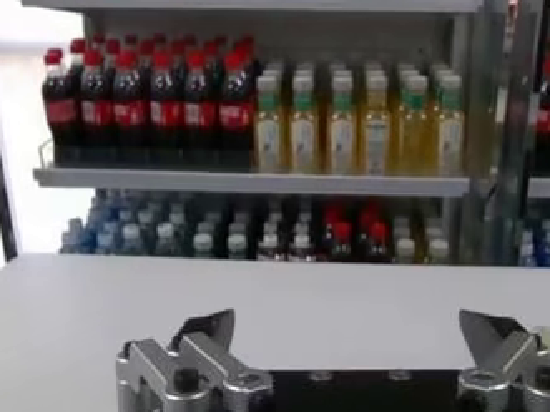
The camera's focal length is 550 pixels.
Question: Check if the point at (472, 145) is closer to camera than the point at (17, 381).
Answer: No

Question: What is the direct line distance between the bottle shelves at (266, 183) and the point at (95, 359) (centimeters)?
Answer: 68.2cm

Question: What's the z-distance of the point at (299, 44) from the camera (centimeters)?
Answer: 133.7cm

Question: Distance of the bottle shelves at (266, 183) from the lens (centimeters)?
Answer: 110.6cm

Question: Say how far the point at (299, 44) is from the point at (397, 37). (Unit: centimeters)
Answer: 24.5cm

